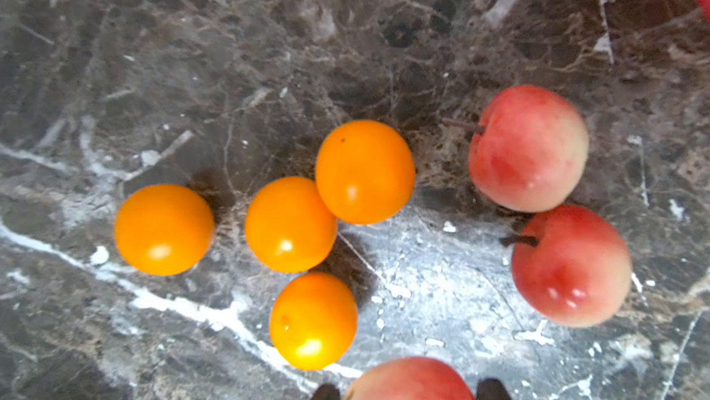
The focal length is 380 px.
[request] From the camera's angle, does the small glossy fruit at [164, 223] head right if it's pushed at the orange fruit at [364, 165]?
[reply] yes
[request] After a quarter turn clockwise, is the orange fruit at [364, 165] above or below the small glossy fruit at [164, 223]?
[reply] below
